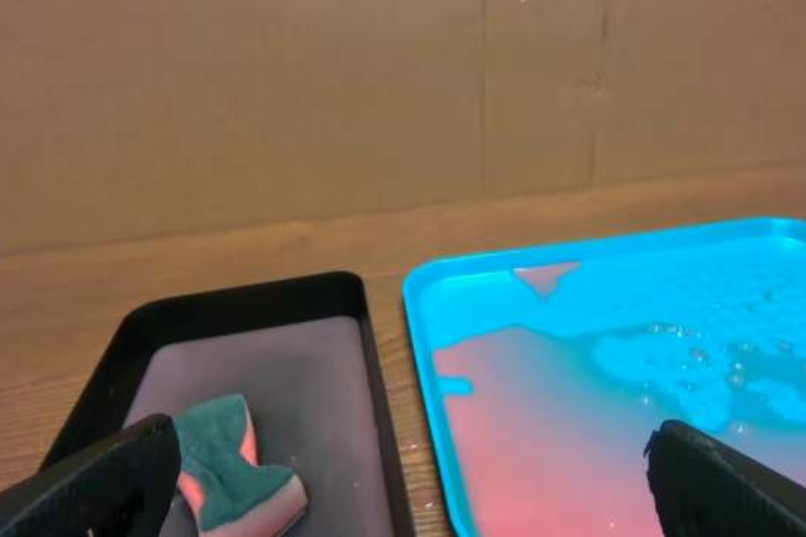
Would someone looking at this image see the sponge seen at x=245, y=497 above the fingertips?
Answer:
No
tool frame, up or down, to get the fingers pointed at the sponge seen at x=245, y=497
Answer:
Down
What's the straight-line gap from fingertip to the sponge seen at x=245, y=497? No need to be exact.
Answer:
About 7 inches
